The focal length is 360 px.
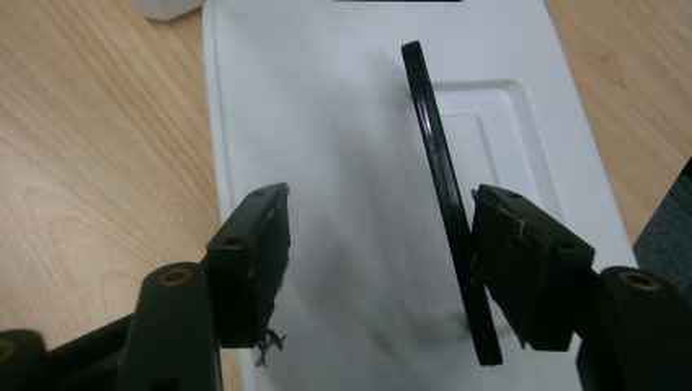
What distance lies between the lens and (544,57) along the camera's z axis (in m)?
0.185

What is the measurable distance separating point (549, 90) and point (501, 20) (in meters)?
0.044

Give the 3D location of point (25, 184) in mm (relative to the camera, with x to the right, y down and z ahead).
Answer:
(-125, -4, 138)

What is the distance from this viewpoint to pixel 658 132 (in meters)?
0.225

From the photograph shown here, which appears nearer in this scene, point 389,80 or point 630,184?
point 389,80

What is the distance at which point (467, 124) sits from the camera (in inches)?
6.49

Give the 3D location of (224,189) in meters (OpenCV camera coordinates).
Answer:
(-0.047, -0.002, 0.139)

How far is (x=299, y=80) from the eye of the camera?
0.151 meters

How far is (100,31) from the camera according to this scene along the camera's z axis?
6.26 inches

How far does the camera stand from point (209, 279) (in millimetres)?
71

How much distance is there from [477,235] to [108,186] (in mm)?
142

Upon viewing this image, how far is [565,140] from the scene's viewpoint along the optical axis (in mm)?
176

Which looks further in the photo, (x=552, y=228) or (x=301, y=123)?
(x=301, y=123)

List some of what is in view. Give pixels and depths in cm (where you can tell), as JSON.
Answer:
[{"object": "thin black strip", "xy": [444, 178]}, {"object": "flat white lid", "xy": [327, 123], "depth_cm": 15.1}]

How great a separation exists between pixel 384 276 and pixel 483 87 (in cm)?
10.5

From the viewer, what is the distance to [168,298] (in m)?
0.062

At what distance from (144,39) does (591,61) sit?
0.260 m
